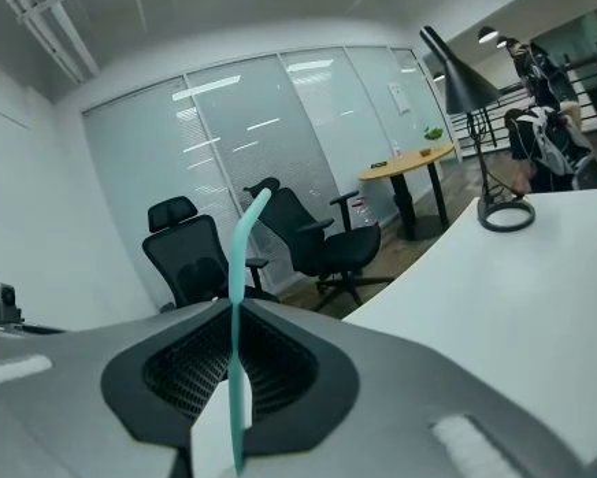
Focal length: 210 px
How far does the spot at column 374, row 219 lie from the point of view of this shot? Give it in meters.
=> The spot at column 374, row 219 sits 2.42 m from the camera.
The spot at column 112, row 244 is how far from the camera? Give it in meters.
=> From the viewpoint of this photo, the spot at column 112, row 244 is 1.33 m away.
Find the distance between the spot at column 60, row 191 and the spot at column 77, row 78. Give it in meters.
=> The estimated distance from the spot at column 77, row 78 to the spot at column 60, row 191 is 1.14 m.
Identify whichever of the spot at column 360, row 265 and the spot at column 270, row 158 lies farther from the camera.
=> In terms of distance to the camera, between the spot at column 360, row 265 and the spot at column 270, row 158 the larger belongs to the spot at column 270, row 158.
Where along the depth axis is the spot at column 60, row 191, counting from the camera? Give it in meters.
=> The camera's distance to the spot at column 60, row 191 comes out to 0.95 m.
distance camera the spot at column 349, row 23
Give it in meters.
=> The camera's distance to the spot at column 349, row 23 comes out to 2.13 m.
